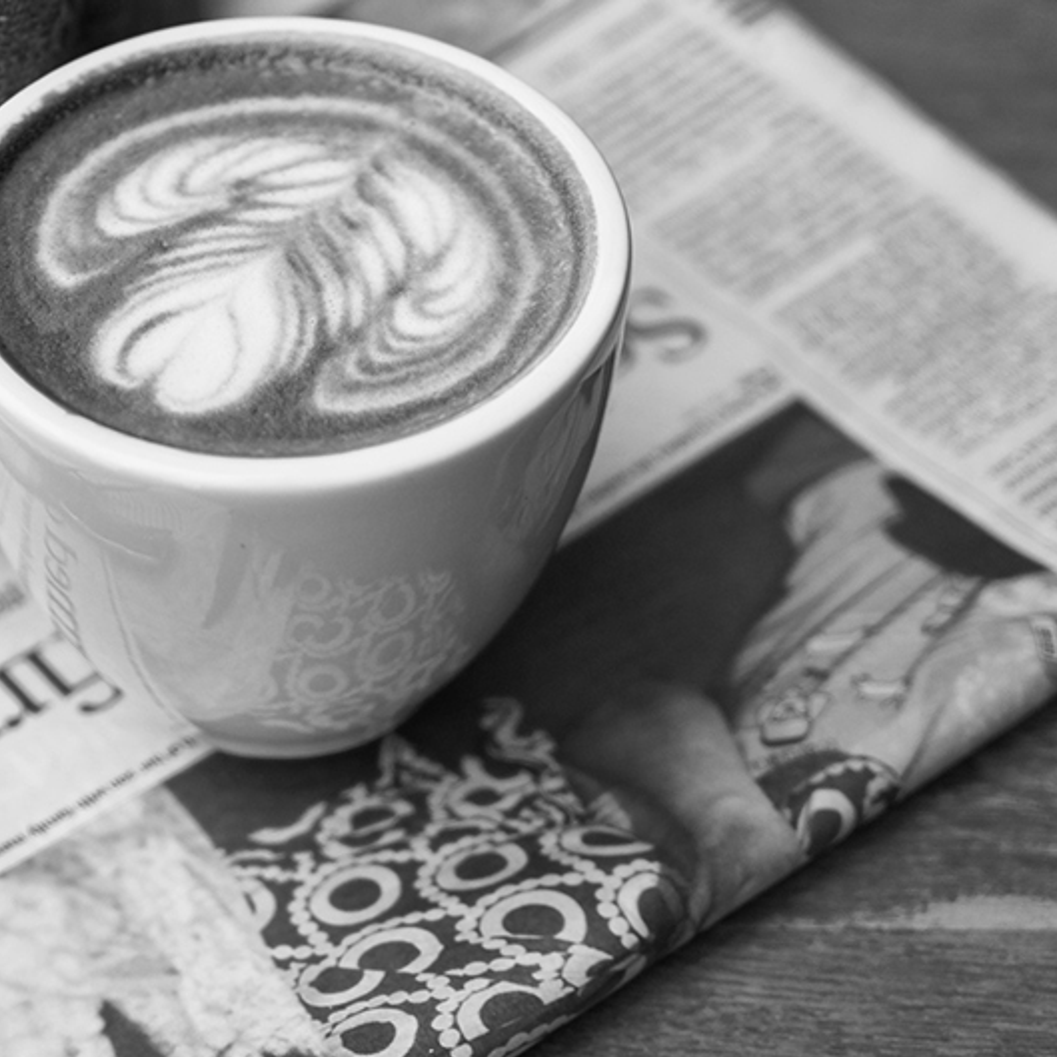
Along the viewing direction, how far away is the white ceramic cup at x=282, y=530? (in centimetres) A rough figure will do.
37 centimetres.
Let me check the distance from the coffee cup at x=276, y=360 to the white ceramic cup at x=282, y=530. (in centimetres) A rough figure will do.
3 centimetres.
